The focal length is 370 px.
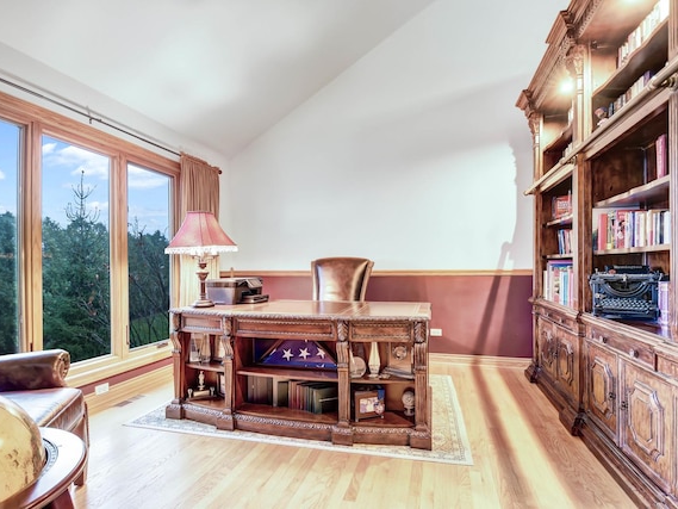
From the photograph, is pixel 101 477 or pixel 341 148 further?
pixel 341 148

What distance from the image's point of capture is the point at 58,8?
6.72 ft

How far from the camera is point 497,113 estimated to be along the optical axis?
3658 mm

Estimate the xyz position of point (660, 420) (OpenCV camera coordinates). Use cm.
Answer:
(128, 66, 147)

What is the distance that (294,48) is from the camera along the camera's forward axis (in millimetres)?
3279

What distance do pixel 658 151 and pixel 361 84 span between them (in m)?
2.97

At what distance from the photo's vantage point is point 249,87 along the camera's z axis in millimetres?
3470

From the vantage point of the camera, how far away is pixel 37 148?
2396 mm

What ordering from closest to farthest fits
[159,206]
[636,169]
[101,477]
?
[101,477]
[636,169]
[159,206]

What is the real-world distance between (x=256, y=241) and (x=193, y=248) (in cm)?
198

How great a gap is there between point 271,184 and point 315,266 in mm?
1529

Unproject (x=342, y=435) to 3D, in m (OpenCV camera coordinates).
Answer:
(0.02, 1.03, 2.08)

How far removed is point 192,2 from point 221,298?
6.47ft

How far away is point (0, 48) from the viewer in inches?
83.2

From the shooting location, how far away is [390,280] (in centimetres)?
392

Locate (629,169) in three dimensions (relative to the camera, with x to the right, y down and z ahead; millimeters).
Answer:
(1731, -505, 2196)

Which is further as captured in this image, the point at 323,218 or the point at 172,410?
the point at 323,218

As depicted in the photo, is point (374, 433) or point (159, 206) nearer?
point (374, 433)

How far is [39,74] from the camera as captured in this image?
2333 mm

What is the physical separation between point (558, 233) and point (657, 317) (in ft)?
4.51

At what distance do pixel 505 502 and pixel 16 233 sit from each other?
10.2 feet

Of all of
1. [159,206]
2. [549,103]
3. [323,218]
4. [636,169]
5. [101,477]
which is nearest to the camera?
[101,477]

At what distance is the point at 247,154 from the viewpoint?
14.5 feet
